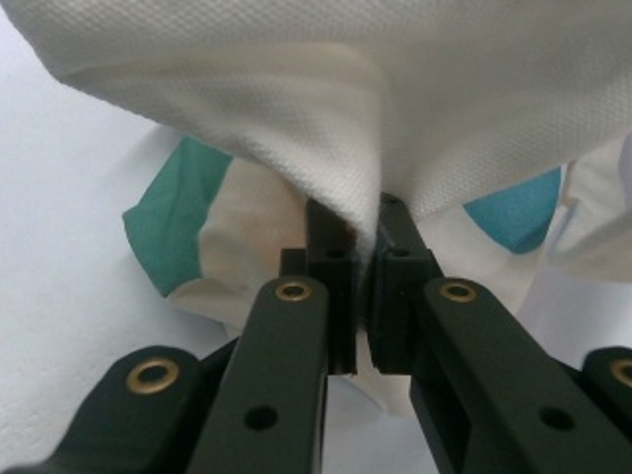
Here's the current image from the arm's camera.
Is the camera more than 10 inches away from pixel (133, 172)?
No.
Is it more than 3 inches from the camera to the white fabric at (378, 127)?
Yes.
Pixel (56, 198) and pixel (68, 318): which one is nearer to the camera?
Pixel (68, 318).
Is pixel (449, 137) further back in the scene than pixel (178, 78)?
Yes.
does pixel (484, 437) exceed 2.8 inches in distance from the camera
No.
What's the depth of pixel (151, 81) in this frame? Use inches.
3.4 inches.
